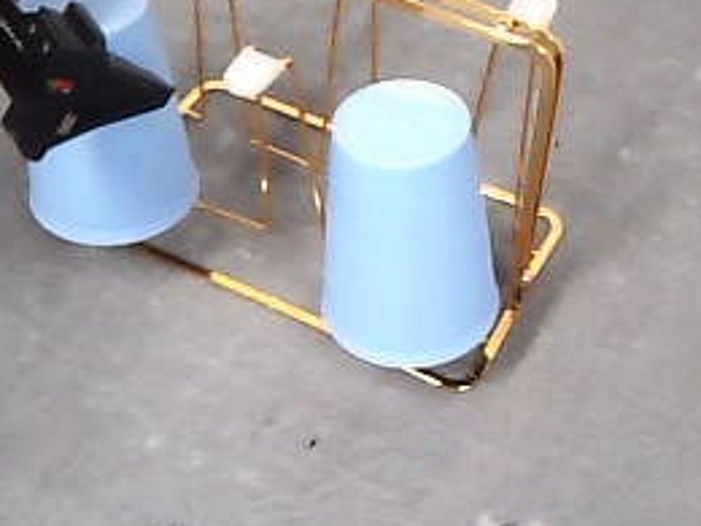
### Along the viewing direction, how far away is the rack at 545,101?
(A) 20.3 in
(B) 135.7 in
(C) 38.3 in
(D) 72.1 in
A

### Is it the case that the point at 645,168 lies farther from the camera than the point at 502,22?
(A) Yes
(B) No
A

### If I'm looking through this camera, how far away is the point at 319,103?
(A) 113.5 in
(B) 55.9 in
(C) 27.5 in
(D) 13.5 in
C

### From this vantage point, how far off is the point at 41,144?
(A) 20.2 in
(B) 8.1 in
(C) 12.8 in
A

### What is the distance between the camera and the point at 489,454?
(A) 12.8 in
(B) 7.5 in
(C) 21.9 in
C

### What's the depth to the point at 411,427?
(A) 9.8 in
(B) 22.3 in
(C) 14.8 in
B

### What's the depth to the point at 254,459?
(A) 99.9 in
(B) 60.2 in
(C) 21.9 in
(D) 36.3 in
C

